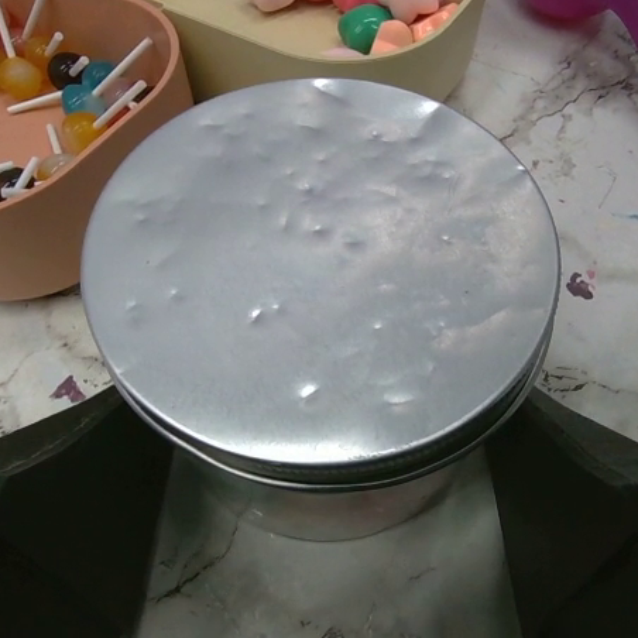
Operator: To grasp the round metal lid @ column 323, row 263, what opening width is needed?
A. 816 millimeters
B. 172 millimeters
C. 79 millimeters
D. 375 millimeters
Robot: C
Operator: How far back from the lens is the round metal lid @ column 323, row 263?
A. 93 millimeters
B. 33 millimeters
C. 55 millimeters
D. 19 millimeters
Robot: A
